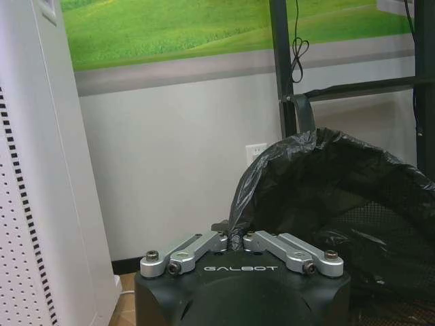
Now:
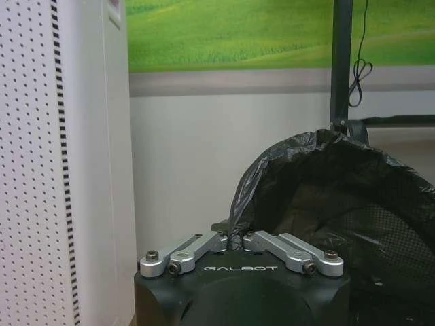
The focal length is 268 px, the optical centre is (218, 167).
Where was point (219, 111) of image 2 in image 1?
[173, 101]
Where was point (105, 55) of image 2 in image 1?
[45, 53]
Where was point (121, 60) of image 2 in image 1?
[63, 58]
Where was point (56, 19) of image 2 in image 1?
out of view
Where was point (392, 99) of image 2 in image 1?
[332, 73]
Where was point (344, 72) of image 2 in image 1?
[285, 51]
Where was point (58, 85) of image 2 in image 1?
out of view
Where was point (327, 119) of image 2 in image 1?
[276, 97]
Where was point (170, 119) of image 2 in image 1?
[125, 114]
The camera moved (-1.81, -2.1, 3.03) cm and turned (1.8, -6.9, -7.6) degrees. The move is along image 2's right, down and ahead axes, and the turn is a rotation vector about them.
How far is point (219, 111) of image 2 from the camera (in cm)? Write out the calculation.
Same point in image 1: (173, 101)
Lens distortion: small
With the camera's turn undone = (173, 101) rotated by (-1.8, 6.9, 7.6) degrees = (214, 107)
Disparity in x = 214 − 219 = -5 px, too small to triangulate
Depth ≈ 95.5 cm
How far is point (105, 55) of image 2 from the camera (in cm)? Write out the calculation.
Same point in image 1: (45, 53)
Lens distortion: small
With the camera's turn undone = (45, 53) rotated by (-1.8, 6.9, 7.6) degrees = (104, 51)
Disparity in y = 51 − 55 = -4 px, too small to triangulate
Depth ≈ 56.5 cm
